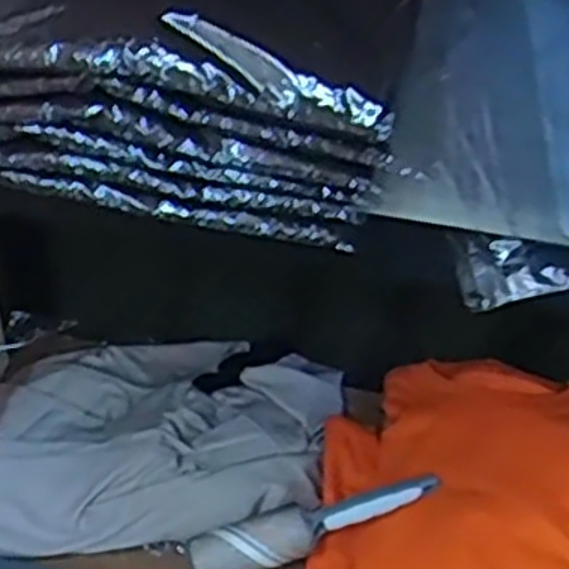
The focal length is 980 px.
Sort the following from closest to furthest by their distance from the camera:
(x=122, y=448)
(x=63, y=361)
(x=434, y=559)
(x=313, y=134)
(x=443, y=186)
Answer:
(x=313, y=134)
(x=443, y=186)
(x=434, y=559)
(x=122, y=448)
(x=63, y=361)

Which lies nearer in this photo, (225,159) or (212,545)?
(225,159)

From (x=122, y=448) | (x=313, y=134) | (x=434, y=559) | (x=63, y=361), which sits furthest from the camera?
(x=63, y=361)

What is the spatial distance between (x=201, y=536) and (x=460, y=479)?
8.95 inches

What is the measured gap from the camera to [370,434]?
957 millimetres

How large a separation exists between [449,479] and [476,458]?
29mm

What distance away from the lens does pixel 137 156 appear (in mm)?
466

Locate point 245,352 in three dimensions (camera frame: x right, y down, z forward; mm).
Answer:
(-42, 73, 1053)

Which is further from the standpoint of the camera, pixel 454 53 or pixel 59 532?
pixel 59 532

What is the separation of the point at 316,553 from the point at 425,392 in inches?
7.45

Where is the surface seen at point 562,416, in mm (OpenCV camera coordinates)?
(242, 118, 892)

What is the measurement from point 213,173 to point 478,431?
49.7 centimetres

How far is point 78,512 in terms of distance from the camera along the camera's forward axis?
0.869 metres

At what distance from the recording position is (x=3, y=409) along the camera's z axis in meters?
0.932

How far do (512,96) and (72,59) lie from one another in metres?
0.266

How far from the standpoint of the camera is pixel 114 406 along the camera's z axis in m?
0.983

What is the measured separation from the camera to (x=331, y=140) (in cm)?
44.3

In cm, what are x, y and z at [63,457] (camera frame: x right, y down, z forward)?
(-20.5, 16.0, 89.0)

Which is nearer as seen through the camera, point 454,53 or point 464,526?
point 454,53

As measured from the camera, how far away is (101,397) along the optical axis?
98.7 centimetres

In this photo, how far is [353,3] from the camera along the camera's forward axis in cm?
75.7

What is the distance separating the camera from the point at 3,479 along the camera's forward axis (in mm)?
874

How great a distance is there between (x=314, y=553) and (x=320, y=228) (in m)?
0.465
